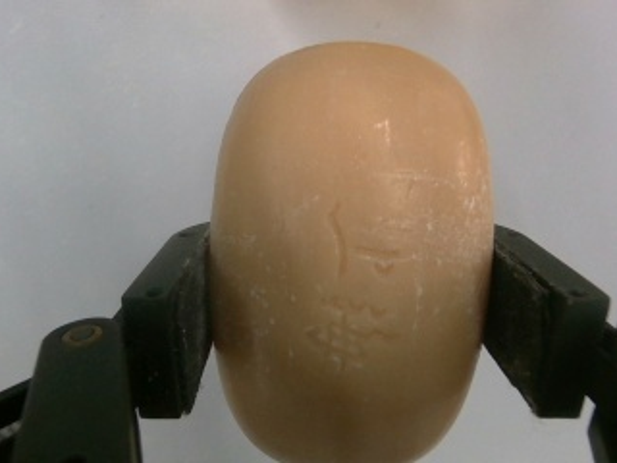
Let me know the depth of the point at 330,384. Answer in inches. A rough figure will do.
~3 inches
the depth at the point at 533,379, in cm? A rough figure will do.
~7 centimeters
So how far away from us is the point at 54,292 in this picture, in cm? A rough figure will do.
~15 centimeters
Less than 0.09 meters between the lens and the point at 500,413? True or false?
false
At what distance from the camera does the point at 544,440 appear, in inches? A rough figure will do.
~7 inches
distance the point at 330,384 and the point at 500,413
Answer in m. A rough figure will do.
~0.13 meters
